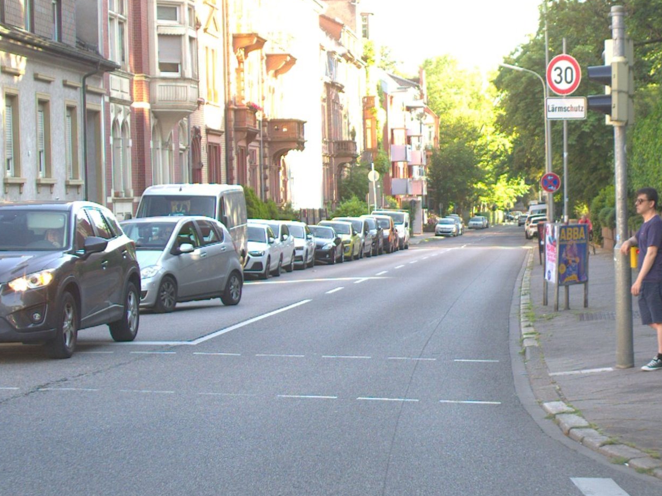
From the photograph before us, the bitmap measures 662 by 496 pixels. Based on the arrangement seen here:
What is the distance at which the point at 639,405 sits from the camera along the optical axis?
46.6 ft

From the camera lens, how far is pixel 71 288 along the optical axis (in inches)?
740

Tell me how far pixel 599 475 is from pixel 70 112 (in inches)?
1499

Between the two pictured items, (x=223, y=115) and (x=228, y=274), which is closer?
(x=228, y=274)

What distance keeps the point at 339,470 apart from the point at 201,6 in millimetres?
49324

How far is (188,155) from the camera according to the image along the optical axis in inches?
2440

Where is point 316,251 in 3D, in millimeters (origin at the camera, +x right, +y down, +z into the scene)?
(-445, 93, 57086)

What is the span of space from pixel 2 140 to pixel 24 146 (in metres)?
1.90

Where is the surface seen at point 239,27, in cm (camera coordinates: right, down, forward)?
(-366, -880, 7342)

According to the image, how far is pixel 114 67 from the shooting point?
2000 inches

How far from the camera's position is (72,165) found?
4773cm

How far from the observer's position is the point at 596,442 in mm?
12324

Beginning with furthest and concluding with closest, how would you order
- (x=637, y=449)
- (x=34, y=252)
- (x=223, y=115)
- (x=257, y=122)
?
(x=257, y=122) → (x=223, y=115) → (x=34, y=252) → (x=637, y=449)

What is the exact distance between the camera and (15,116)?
42995 millimetres

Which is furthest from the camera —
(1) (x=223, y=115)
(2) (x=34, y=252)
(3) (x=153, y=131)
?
(1) (x=223, y=115)

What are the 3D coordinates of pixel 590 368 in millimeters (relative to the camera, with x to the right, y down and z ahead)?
(2518, 1165, 17811)

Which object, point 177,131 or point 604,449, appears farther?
point 177,131

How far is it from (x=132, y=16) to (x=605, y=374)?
39969mm

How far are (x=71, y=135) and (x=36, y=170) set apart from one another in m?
3.34

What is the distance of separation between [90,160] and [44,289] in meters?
31.9

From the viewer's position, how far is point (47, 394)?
15.3 m

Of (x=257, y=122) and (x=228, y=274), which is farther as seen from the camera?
(x=257, y=122)

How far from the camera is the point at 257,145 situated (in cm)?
7610
